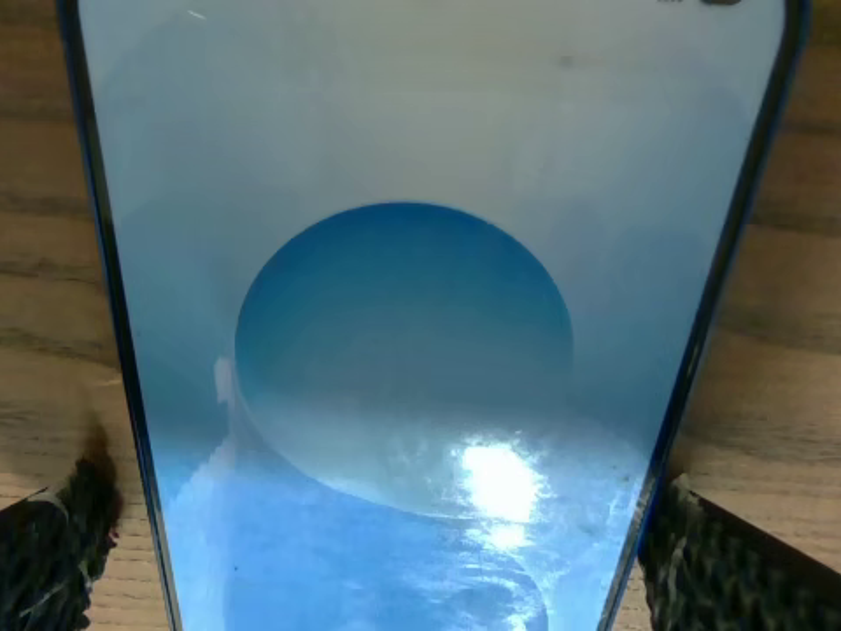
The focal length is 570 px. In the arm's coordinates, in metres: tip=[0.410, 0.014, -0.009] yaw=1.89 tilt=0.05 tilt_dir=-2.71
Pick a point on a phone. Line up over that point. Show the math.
Phone: at (423, 184)
Where the gripper would land: (373, 517)
Error right in the picture ≈ 0.006 m
Error up in the picture ≈ 0.057 m
Picture right, in the arm's axes = (cos(yaw), sin(yaw)) = (cos(1.89), sin(1.89)) = (-0.314, 0.949)
Picture up, in the arm's axes = (-sin(yaw), cos(yaw)) = (-0.949, -0.314)
Move = error right · picture right + error up · picture up = 0.006 · (-0.314, 0.949) + 0.057 · (-0.949, -0.314) = (-0.056, -0.012) m
New position = tip + move = (0.410, 0.014) + (-0.056, -0.012) = (0.354, 0.002) m
Distance to move = √((-0.056)² + (-0.012)²) = 0.057 m
Lined up already (within 0.02 m)? 0.057 ≥ 0.02, so no
